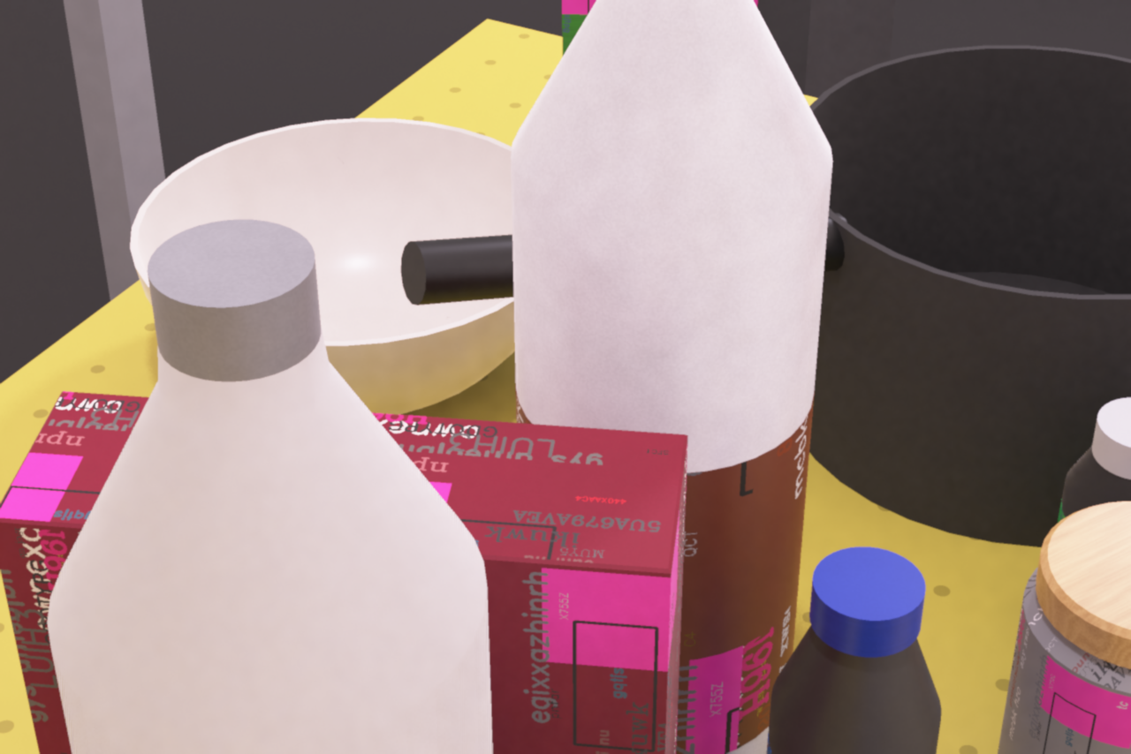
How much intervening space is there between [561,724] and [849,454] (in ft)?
1.052

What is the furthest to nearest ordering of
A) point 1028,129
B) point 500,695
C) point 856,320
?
point 1028,129 > point 856,320 > point 500,695

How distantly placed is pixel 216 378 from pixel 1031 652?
349mm

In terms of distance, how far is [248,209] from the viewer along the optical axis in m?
0.915

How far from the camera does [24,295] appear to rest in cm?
250.1

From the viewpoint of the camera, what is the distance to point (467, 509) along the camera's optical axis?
499mm

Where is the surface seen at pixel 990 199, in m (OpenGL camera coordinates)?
(0.190, 0.080, -0.919)

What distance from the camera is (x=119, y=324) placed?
0.915 metres

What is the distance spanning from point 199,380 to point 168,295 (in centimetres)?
1.7

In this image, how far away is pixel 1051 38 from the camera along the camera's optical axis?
3067 mm

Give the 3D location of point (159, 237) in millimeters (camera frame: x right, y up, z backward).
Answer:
(-172, 59, -870)

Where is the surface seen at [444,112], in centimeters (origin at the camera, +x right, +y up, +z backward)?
(-6.3, 13.9, -107.7)

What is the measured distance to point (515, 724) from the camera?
51.5 cm

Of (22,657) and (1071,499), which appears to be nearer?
(22,657)

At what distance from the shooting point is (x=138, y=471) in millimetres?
383

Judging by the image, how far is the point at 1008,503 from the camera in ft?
2.548

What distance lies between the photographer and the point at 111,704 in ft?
1.269

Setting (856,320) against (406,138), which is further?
(406,138)

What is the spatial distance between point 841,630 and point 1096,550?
13.0cm

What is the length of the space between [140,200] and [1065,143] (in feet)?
4.357

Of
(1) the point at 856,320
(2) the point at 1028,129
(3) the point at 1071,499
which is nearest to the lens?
(3) the point at 1071,499

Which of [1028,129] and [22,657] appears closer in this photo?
[22,657]

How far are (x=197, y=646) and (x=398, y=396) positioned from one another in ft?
1.414
